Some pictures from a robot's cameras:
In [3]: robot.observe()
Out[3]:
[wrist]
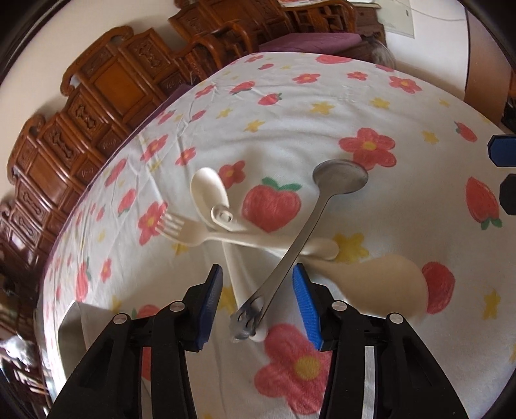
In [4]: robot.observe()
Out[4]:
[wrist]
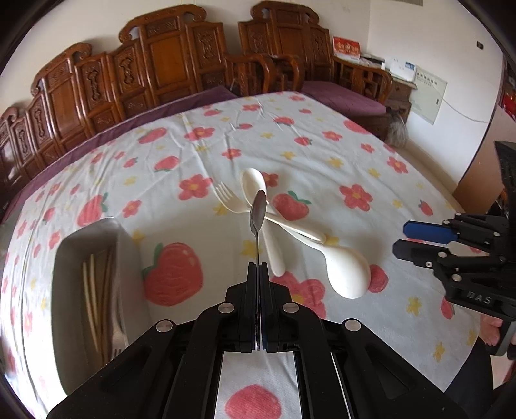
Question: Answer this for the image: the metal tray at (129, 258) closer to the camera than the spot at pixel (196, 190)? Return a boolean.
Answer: True

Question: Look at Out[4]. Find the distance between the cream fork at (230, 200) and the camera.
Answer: About 26.7 centimetres.

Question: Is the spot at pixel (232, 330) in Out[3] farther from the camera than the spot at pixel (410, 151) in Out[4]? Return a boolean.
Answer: False

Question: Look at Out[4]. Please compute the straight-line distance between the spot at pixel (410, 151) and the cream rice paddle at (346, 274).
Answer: About 179.3 centimetres.

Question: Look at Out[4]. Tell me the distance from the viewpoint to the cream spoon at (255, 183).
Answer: About 26.6 centimetres.

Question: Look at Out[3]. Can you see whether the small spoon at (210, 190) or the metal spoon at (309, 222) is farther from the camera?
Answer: The small spoon.

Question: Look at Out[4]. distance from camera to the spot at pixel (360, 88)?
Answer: About 96.5 centimetres.

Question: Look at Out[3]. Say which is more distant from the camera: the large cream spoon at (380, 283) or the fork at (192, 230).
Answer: The fork.

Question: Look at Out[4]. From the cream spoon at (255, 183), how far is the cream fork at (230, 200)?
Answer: About 4.0 centimetres.

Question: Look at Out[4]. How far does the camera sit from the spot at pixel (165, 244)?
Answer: About 22.7 centimetres.

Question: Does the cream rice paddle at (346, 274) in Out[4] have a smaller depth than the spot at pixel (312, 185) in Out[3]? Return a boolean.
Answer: False

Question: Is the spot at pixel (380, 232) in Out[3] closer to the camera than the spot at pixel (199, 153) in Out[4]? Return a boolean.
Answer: True

